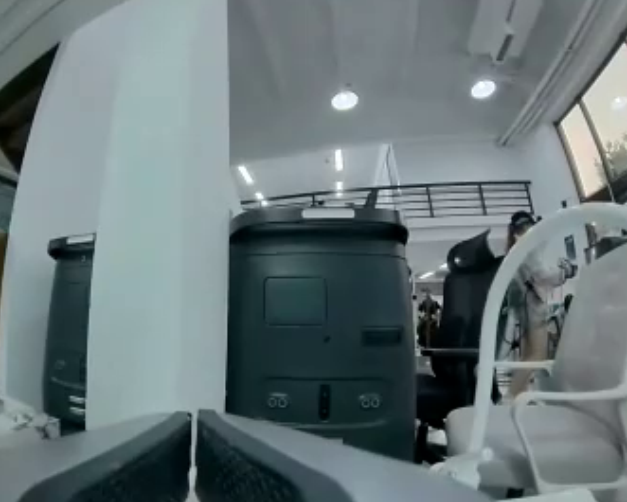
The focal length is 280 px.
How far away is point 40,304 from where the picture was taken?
78.2 centimetres

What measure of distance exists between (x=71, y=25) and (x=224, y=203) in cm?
168.7

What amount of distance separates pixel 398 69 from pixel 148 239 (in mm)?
5954

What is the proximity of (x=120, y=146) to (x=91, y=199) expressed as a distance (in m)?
0.685

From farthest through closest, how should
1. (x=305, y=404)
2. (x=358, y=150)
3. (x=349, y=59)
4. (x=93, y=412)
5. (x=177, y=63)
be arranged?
(x=358, y=150) > (x=349, y=59) > (x=305, y=404) > (x=177, y=63) > (x=93, y=412)

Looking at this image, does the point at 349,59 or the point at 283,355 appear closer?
the point at 283,355

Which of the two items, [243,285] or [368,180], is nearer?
[243,285]

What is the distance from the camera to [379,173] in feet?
20.735

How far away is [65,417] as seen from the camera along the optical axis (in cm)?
63.2

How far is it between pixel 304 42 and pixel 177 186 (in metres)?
5.003

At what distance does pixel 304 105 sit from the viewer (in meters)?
5.305

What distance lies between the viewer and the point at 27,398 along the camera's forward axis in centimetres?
63.3

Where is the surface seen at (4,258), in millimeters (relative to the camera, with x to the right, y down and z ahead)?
(-1339, 2, 772)

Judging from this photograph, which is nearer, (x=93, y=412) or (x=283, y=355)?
(x=93, y=412)

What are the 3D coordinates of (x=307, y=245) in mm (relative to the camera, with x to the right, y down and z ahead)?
(-14, -15, 777)

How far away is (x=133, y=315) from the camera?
16.41 inches

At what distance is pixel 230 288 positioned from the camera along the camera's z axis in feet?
2.374

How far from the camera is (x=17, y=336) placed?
674mm

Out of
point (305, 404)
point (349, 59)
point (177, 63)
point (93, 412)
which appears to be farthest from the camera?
point (349, 59)

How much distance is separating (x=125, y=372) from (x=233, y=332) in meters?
0.324

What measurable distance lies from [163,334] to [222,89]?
26.57 inches

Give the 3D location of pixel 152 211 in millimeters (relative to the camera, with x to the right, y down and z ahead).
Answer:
(-286, -79, 460)

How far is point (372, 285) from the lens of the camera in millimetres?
789
